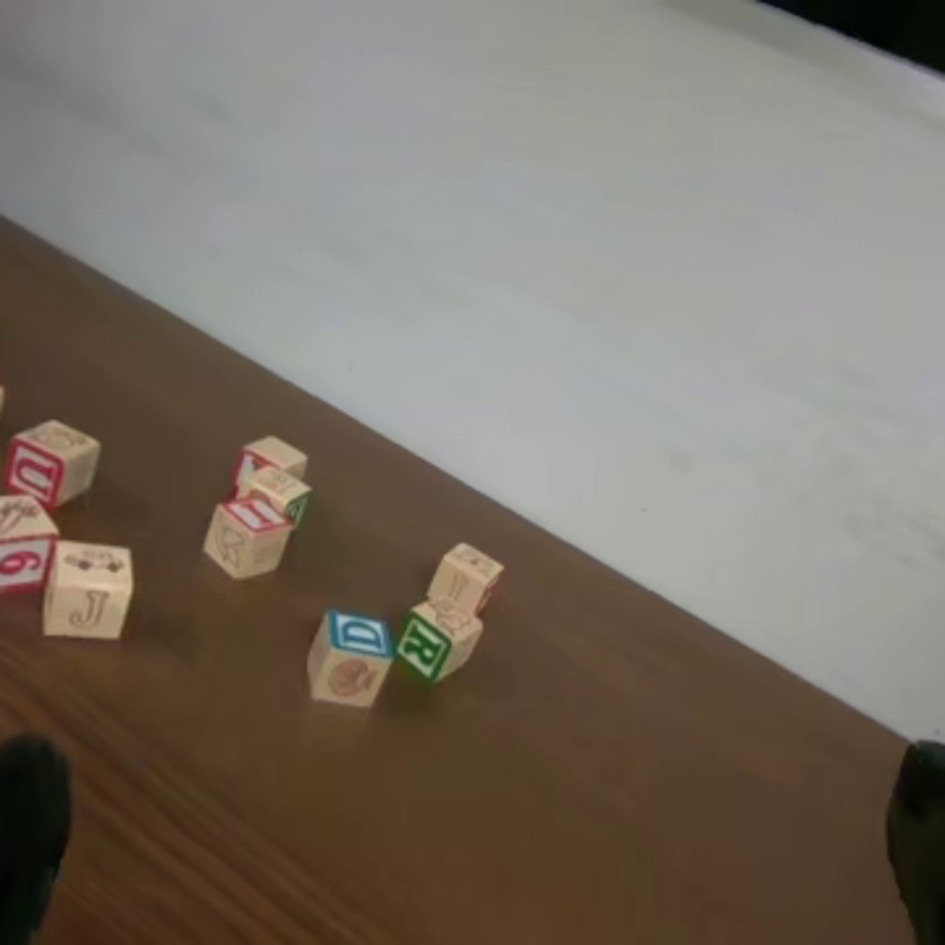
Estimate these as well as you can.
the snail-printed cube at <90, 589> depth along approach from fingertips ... 22.9 centimeters.
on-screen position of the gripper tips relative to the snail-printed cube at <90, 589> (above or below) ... Below.
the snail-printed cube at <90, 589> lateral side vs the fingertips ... Left.
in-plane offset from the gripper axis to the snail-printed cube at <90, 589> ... Left 16.2 centimeters, down 12.1 centimeters.
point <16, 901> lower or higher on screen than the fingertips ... Lower.
